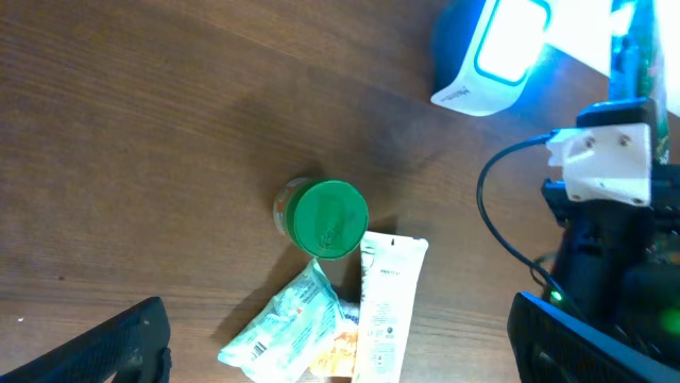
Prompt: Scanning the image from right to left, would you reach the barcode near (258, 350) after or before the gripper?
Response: after

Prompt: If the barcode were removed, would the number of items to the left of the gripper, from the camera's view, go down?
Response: yes

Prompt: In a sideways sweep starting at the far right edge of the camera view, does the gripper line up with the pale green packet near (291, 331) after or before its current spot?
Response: after

